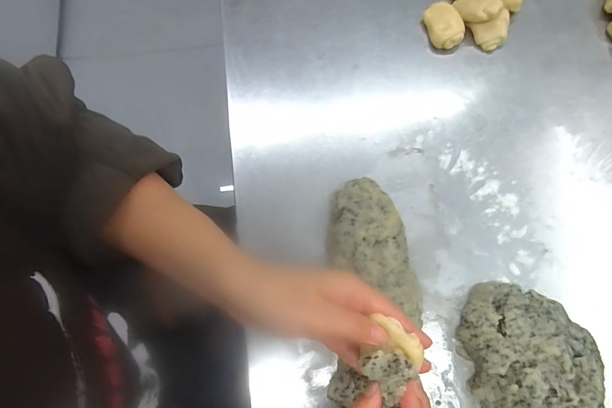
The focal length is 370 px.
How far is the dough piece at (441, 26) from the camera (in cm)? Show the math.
Opposite edges: (435, 2), (454, 49)
Real span ≈ 5.1 cm
Span in pixels = sqrt((454 - 435)^2 + (49 - 2)^2) = 51 px
Depth = focal length * real span / span in pixels = 370 * 5.1 / 51 = 37.0 cm
